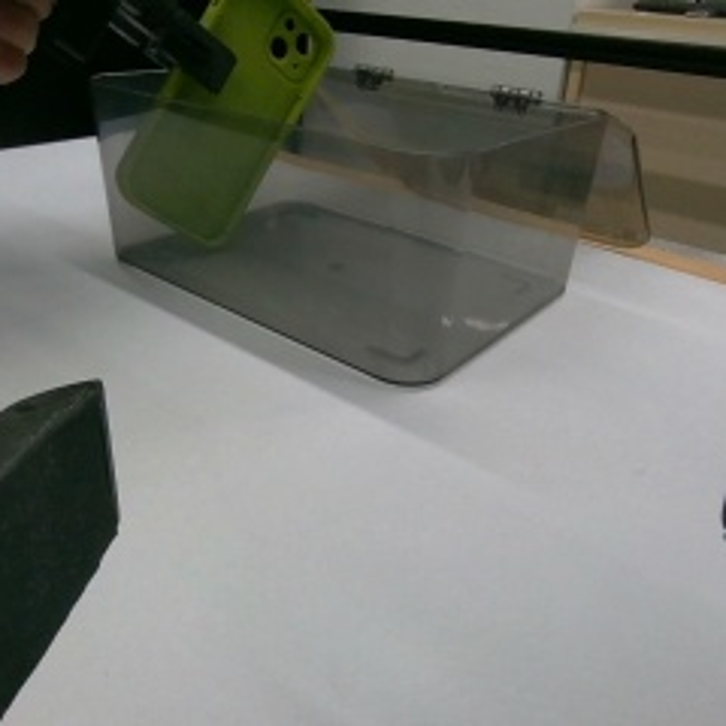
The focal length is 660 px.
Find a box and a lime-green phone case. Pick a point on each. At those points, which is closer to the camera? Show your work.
Box: at (437, 186), depth ≈ 23.6 cm
Lime-green phone case: at (195, 161), depth ≈ 30.3 cm
Comparison: 23.6 < 30.3
Closer to the camera: box
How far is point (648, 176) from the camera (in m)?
1.405
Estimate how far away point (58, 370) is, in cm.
27.9
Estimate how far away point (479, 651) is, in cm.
17.1
